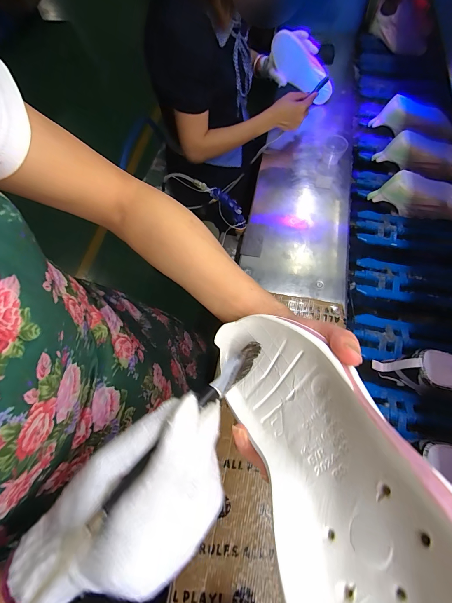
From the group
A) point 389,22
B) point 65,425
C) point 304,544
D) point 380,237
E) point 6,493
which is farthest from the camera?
point 389,22

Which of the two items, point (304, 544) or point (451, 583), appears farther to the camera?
point (304, 544)

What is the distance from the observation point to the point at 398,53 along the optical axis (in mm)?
845

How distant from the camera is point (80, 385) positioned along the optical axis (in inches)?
10.41

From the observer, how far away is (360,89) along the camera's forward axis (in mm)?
840

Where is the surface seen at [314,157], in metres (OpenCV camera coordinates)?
(0.227, -0.373, 0.723)

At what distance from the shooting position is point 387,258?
649 millimetres

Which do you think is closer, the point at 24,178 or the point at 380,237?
the point at 24,178

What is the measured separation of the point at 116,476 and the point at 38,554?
70mm

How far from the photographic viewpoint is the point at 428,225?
25.66 inches

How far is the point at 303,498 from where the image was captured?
0.161 metres

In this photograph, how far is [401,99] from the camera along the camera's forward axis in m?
0.710

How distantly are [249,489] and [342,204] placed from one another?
608mm

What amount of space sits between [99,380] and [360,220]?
64.8cm

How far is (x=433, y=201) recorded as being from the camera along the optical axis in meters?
0.610

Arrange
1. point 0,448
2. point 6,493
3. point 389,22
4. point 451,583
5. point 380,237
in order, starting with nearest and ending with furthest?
point 451,583
point 0,448
point 6,493
point 380,237
point 389,22

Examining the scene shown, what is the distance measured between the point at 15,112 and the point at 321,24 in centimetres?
112.4

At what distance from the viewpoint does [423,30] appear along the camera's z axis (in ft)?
2.574

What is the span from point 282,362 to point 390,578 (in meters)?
0.133

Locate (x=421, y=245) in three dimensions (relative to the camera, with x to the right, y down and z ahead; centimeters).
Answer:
(43.5, -12.8, 64.0)

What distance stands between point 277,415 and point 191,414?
0.064m

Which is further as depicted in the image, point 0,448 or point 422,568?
point 0,448

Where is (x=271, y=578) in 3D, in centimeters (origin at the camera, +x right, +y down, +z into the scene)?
(6.6, 39.2, 45.3)
